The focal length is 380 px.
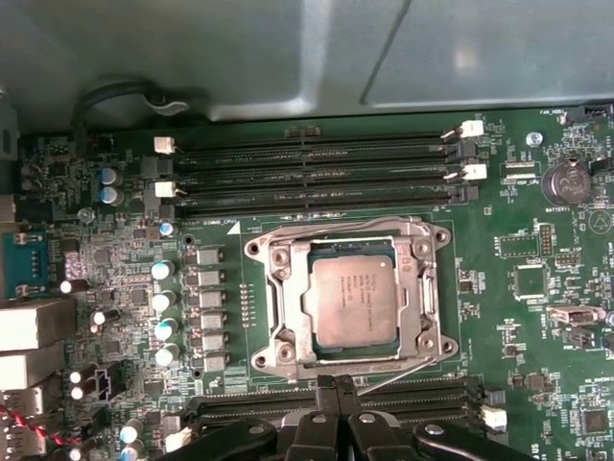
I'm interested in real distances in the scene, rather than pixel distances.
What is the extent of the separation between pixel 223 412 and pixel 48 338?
0.085 m

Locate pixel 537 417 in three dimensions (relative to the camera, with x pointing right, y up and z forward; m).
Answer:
(0.119, -0.093, 0.193)

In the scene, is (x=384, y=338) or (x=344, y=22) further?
(x=384, y=338)

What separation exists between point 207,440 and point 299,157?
0.133 m

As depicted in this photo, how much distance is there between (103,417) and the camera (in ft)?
0.604

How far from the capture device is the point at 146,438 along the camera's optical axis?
187mm

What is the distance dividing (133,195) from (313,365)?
122 mm

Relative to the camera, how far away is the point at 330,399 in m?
0.122

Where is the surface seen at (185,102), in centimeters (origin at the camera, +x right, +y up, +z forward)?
(-5.4, 6.0, 17.1)

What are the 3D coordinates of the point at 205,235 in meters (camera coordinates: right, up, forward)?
(-0.050, 0.000, 0.189)

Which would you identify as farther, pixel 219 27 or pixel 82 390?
pixel 82 390

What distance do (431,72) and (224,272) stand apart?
0.128 meters

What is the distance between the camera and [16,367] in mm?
158

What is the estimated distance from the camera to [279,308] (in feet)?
0.603

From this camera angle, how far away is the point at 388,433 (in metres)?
0.096

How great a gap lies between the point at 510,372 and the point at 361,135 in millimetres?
142

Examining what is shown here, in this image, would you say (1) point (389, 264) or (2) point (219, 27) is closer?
(2) point (219, 27)

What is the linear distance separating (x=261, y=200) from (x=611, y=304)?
7.42 inches

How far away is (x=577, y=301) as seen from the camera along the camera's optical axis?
19.4 cm

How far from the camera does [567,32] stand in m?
0.125

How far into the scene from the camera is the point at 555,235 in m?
0.194
